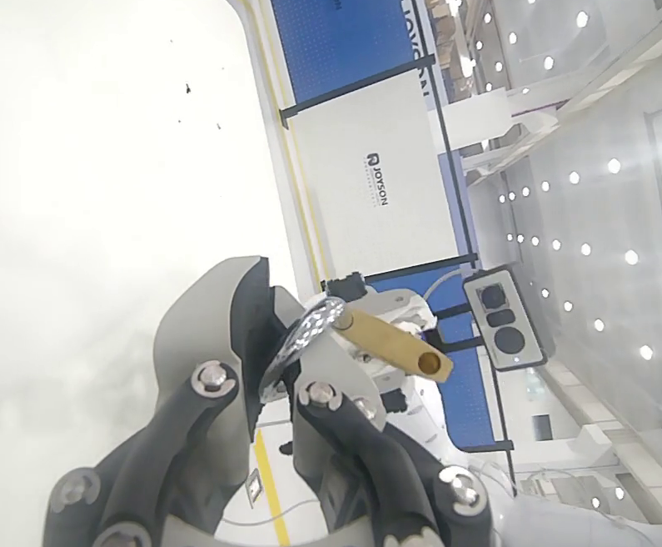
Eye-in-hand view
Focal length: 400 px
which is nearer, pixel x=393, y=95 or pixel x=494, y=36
pixel x=393, y=95
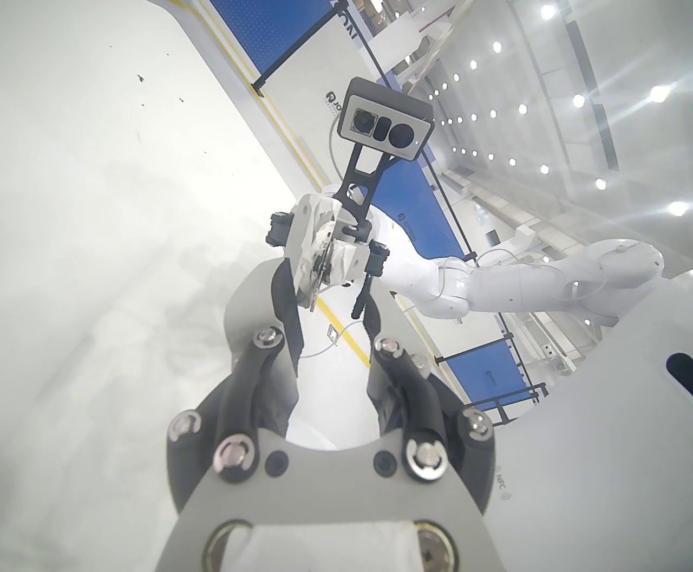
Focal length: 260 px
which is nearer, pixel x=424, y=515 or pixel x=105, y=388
pixel x=424, y=515
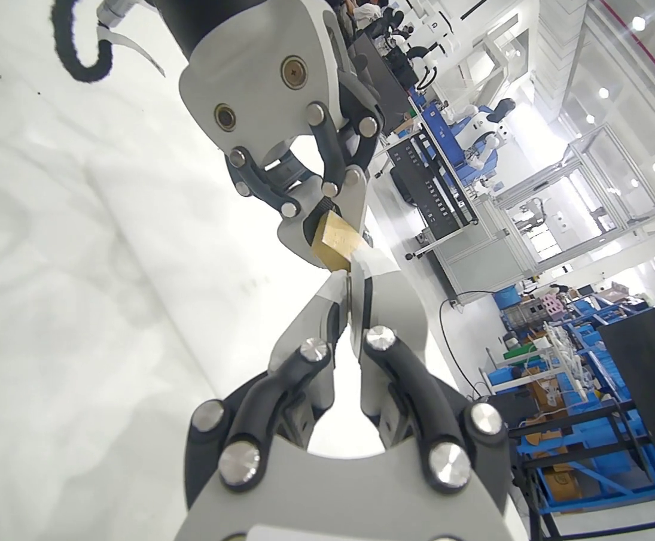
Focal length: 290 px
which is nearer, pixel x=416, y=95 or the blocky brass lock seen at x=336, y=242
blocky brass lock seen at x=336, y=242
